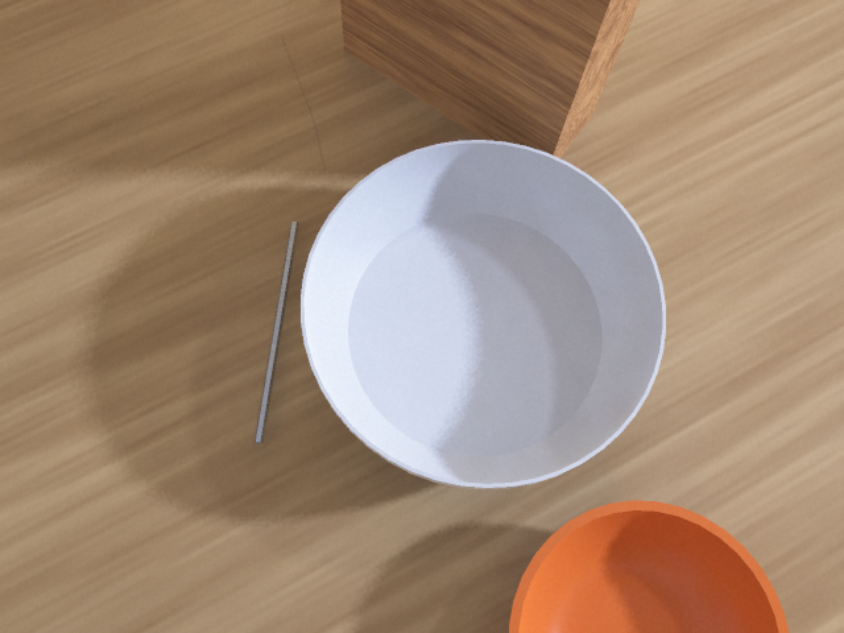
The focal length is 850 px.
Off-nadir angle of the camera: 18°
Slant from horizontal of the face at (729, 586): 54°
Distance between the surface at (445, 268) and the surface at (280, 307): 6 cm
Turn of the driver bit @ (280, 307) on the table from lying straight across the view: 84°
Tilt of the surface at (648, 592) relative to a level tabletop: 0°
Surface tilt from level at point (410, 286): 0°
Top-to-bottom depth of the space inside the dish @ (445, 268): 3 cm
